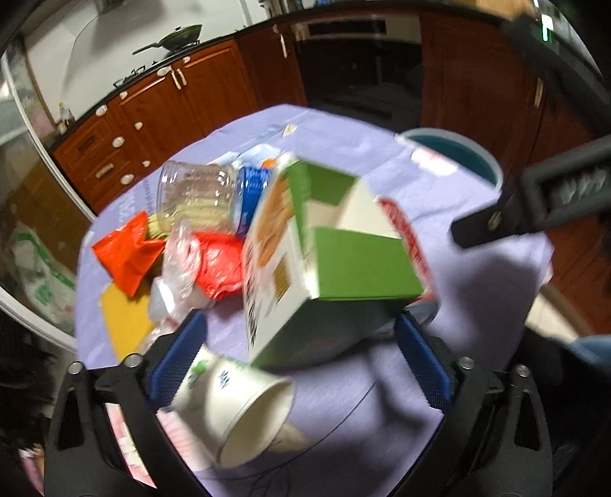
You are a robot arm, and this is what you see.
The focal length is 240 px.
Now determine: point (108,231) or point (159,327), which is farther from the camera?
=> point (108,231)
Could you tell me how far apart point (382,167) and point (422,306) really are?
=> roughly 0.206 m
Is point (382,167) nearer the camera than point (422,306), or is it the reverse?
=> point (422,306)
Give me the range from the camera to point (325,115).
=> roughly 0.406 m
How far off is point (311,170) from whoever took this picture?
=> roughly 0.126 m
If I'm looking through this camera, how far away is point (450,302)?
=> roughly 0.160 m
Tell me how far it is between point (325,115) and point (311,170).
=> roughly 0.357 m
